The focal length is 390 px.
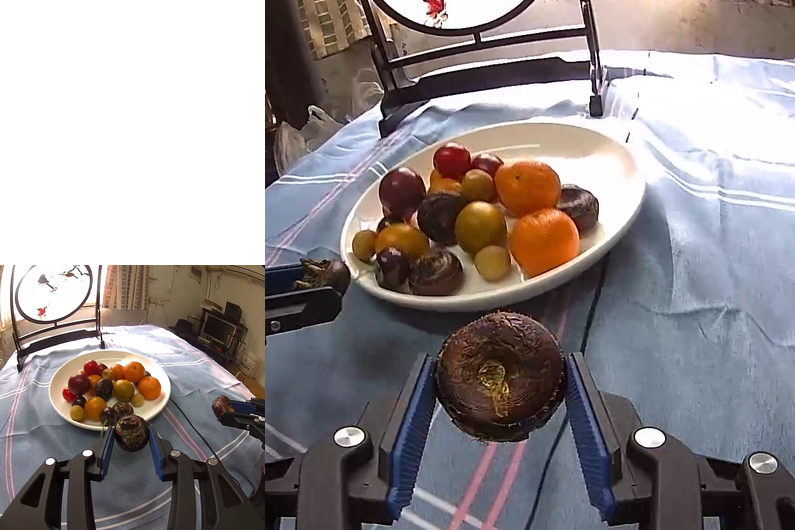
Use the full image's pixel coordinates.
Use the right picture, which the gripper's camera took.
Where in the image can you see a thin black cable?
[590, 317]

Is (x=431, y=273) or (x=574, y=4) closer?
(x=431, y=273)

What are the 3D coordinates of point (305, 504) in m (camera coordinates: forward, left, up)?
(0.051, 0.039, -0.043)

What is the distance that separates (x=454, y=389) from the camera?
109 millimetres

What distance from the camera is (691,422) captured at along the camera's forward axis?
6.65 inches

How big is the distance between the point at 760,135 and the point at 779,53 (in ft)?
2.77

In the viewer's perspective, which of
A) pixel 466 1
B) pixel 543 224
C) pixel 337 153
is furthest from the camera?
pixel 337 153

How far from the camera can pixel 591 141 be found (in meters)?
0.36

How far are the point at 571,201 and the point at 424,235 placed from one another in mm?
114

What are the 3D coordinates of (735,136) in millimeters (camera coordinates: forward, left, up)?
(382, -232, 142)

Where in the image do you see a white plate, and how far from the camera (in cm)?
(616,149), 33.2 cm

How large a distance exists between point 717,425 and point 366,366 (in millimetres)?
214

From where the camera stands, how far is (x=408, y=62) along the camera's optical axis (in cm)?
55.7

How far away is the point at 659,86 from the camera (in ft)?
1.73

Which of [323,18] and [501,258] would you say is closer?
[501,258]

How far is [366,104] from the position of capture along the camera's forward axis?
3.931ft

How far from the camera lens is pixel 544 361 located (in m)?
0.11

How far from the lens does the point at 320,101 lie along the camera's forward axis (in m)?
1.48

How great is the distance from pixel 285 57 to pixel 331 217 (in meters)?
1.46
